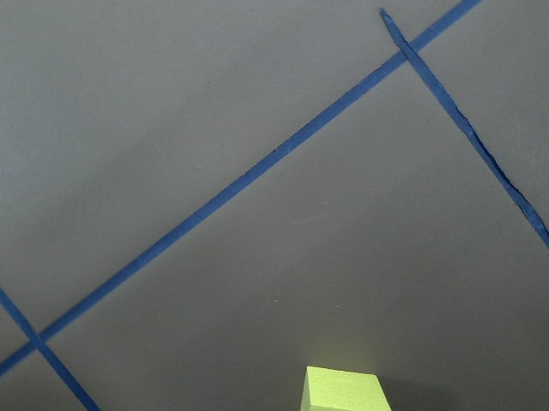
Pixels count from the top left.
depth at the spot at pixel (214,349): 34.2 centimetres
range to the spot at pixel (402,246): 33.0 centimetres
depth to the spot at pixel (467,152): 32.4 centimetres
